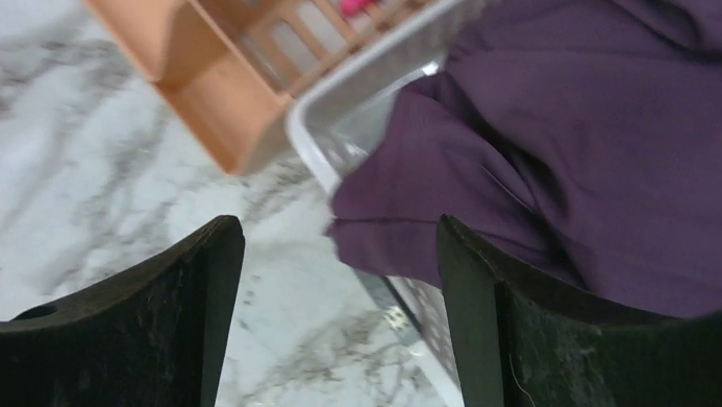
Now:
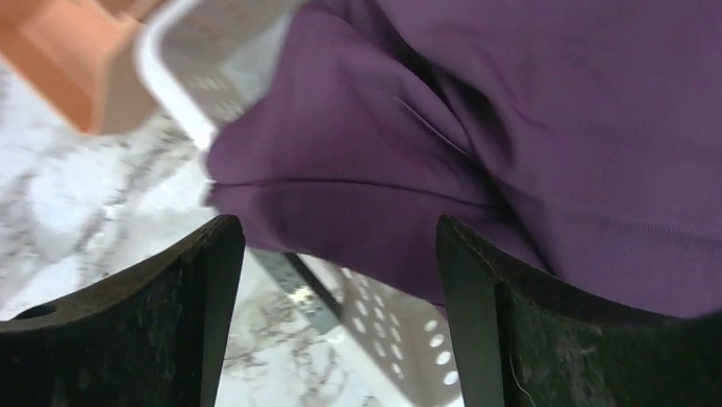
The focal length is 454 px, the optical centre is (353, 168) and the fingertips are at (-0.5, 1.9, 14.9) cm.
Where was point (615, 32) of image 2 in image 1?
[652, 124]
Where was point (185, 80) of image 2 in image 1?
[317, 140]
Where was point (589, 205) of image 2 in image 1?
[629, 256]
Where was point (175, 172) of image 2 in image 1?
[283, 209]
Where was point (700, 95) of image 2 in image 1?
out of view
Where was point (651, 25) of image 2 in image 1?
[681, 120]
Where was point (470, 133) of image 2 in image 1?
[536, 195]
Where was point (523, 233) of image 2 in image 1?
[576, 276]
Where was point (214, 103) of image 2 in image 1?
[332, 158]
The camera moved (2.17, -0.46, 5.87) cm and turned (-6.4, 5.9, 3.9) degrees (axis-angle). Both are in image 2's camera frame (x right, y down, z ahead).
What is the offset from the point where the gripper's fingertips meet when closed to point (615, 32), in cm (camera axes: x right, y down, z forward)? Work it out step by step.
Same point in image 1: (652, 124)
Lens distortion: small
With the camera's turn undone = (652, 124) rotated by (6.4, -5.9, -3.9) degrees = (589, 58)
Shift in x = 589 - 615 = -26 px
Pixels from centre = 589 - 353 = 236 px
Depth = (focal length * move right - pixels from centre * move ahead) / shift = (454 * 2.17 - 236 * 5.87) / (-26) = (985.18 - 1385.32) / (-26) = -400.14 / (-26) = 15.4 cm
Right of the camera = (x - centre x) * depth / focal length = (615 - 353) * 15.4 / 454 = 8.9 cm
Down from the camera = (y - centre y) * depth / focal length = (32 - 168) * 15.4 / 454 = -4.6 cm
From the fingertips = (right, down, depth) - fingertips = (8.9, -4.6, 15.4) - (-0.5, 1.9, 14.9) = (9.4, -6.5, 0.5) cm
Between the fingers? no
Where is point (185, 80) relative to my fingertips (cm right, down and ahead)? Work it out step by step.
Same point in image 1: (317, 140)
Lens distortion: small
With the camera's turn undone = (317, 140) rotated by (6.4, -5.9, -3.9) degrees = (265, 92)
Shift in x = 265 - 185 = 80 px
Pixels from centre = 265 - 353 = -88 px
Depth = (focal length * move right - pixels from centre * move ahead) / shift = (454 * 2.17 - (-88) * 5.87) / 80 = (985.18 - (-516.56)) / 80 = 1501.74 / 80 = 18.8 cm
Right of the camera = (x - centre x) * depth / focal length = (185 - 353) * 18.8 / 454 = -7.0 cm
Down from the camera = (y - centre y) * depth / focal length = (80 - 168) * 18.8 / 454 = -3.6 cm
From the fingertips = (right, down, depth) - fingertips = (-7.0, -3.6, 18.8) - (-0.5, 1.9, 14.9) = (-6.5, -5.5, 3.9) cm
Between the fingers? no
